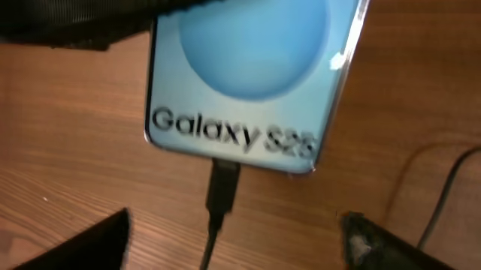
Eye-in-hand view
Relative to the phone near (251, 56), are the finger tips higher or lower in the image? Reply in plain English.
In the image, the finger tips appear lower than the phone near (251, 56).
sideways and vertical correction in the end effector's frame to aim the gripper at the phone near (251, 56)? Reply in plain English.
To center the phone near (251, 56) on the tool axis, the gripper moves 0.4 centimeters to the right and 6.1 centimeters up.
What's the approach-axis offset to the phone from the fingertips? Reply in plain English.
The gripper's remaining advance to be level with the phone is 1.2 centimeters.
